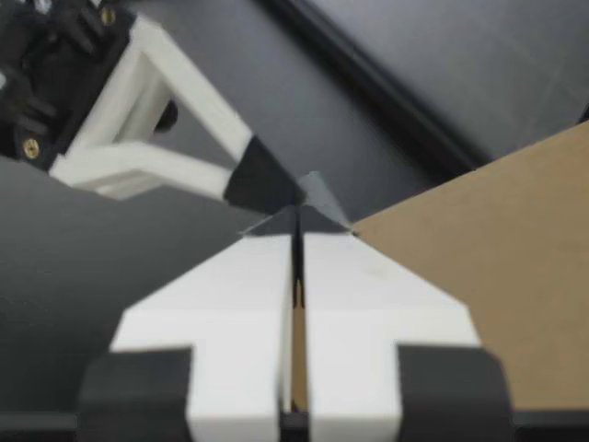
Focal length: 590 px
viewer distance to the surface at (x=53, y=333) = 32.3 centimeters
viewer distance to the surface at (x=560, y=327) = 21.0 centimeters
deeper of the surface at (x=514, y=363) and the surface at (x=389, y=30) = the surface at (x=389, y=30)
dist the surface at (x=457, y=103) to the surface at (x=485, y=253) = 20.5 centimeters
distance camera to the surface at (x=457, y=103) = 40.3 centimeters
the surface at (x=485, y=253) distance from viewpoint = 22.6 centimeters
